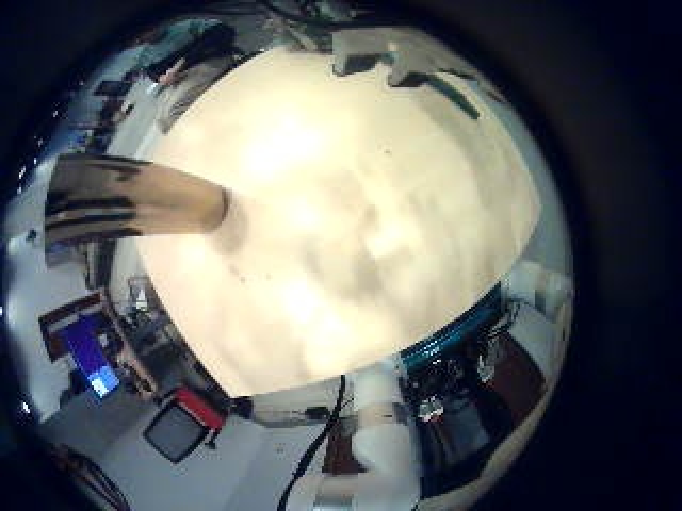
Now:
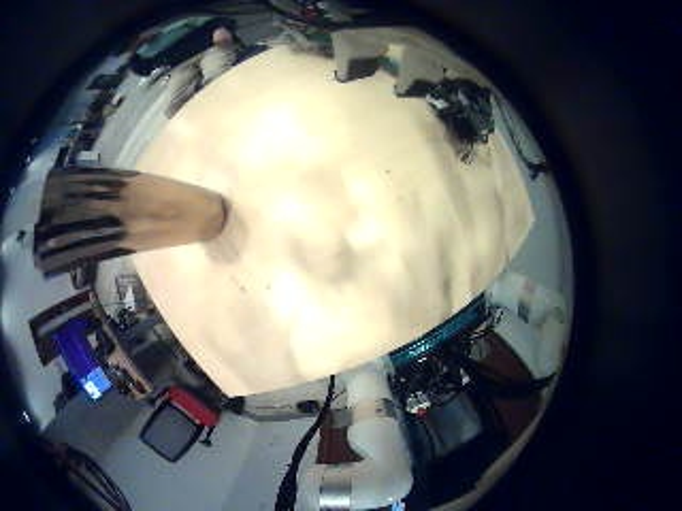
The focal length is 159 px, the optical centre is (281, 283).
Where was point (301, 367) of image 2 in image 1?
[307, 367]
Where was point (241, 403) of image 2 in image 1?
[250, 407]
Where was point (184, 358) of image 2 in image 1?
[194, 360]
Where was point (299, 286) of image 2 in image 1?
[303, 279]
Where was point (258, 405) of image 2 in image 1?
[267, 410]
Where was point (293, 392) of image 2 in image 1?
[300, 395]
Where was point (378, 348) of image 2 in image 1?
[388, 346]
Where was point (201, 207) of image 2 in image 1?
[205, 199]
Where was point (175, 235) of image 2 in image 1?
[179, 224]
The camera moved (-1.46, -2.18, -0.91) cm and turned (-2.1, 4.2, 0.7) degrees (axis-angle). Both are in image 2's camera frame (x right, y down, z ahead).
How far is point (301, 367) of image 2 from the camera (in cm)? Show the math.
Match in image 1: (307, 367)
Lens distortion: too large to triangulate
Depth ≈ 32.7 cm
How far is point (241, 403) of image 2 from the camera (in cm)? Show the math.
Match in image 1: (250, 407)
Lens distortion: too large to triangulate
Depth ≈ 141.1 cm
